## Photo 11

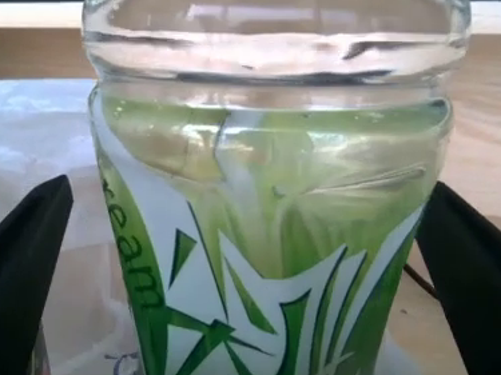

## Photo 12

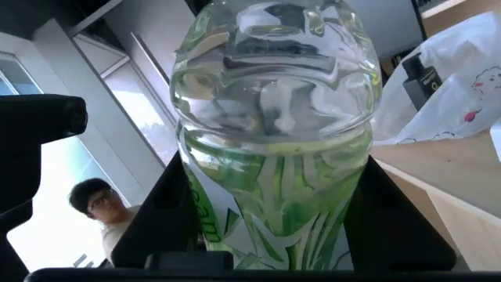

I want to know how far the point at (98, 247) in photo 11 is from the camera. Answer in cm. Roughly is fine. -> 27 cm
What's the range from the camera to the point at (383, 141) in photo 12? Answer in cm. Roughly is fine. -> 55 cm
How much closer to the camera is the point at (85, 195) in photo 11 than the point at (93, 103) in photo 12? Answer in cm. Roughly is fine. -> 198 cm
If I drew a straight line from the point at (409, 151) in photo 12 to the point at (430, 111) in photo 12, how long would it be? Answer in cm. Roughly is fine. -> 9 cm
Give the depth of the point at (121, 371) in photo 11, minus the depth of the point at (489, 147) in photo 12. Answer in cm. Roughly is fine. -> -17 cm
